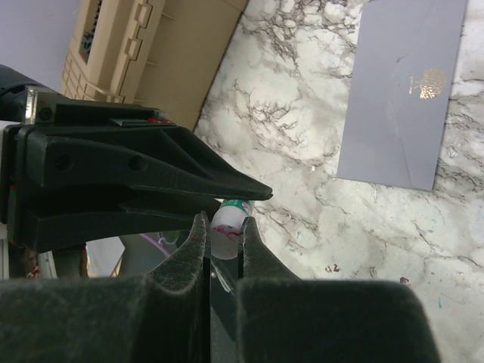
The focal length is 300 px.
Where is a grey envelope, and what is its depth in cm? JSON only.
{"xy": [409, 38], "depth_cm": 32.5}
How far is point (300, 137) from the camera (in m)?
0.426
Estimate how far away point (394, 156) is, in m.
0.328
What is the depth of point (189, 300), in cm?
5.8
